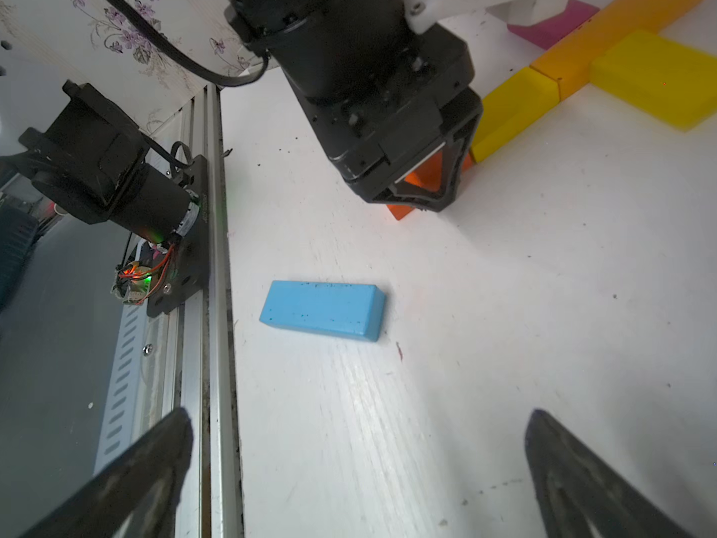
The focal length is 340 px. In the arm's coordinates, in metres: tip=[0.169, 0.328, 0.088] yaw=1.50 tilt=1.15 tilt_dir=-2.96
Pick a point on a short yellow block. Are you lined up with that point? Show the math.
Short yellow block: at (670, 79)
Going straight down, the gripper lands at: (439, 454)
Gap right in the picture ~ 0.144 m
Gap up in the picture ~ 0.146 m
Picture right, in the arm's axes = (cos(yaw), sin(yaw)) = (cos(1.50), sin(1.50)) = (0.071, 0.997)
Picture up, in the arm's axes = (-sin(yaw), cos(yaw)) = (-0.997, 0.071)
Move = gap right * picture right + gap up * picture up = 0.144 * (0.071, 0.997) + 0.146 * (-0.997, 0.071) = (-0.135, 0.154) m
Target = tip + move = (0.169, 0.328) + (-0.135, 0.154) = (0.034, 0.482) m
Length of the move = sqrt((-0.135)**2 + 0.154**2) = 0.205 m
Lined up (within 0.02 m)? 0.205 >= 0.02, so no
